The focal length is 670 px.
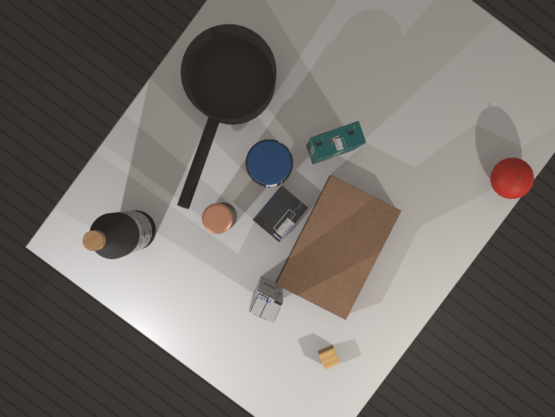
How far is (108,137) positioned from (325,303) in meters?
0.519

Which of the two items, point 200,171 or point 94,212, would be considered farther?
point 94,212

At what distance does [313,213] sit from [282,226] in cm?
6.6

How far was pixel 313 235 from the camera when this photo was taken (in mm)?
1240

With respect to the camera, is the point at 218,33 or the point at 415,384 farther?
the point at 415,384

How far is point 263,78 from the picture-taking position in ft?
4.195

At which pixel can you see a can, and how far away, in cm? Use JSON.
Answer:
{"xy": [219, 217], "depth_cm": 115.4}

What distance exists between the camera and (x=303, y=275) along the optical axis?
1.242 metres

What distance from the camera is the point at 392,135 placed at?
1284 millimetres

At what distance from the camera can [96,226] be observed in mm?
1071

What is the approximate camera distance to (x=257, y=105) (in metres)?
1.280

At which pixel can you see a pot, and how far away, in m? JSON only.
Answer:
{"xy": [225, 85], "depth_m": 1.279}

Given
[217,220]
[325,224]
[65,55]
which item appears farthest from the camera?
[65,55]

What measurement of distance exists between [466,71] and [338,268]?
0.450 metres

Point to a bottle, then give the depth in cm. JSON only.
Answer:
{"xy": [120, 233], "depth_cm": 106.8}

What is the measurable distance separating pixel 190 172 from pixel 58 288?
1197 mm

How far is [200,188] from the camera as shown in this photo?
1.287 metres

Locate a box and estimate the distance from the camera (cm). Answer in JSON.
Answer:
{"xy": [338, 247], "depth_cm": 124.1}

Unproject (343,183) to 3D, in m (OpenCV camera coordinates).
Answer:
(0.121, -0.047, 1.238)

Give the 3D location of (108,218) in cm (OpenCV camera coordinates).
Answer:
(-27.3, 1.6, 108.3)

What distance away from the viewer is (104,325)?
85.99 inches
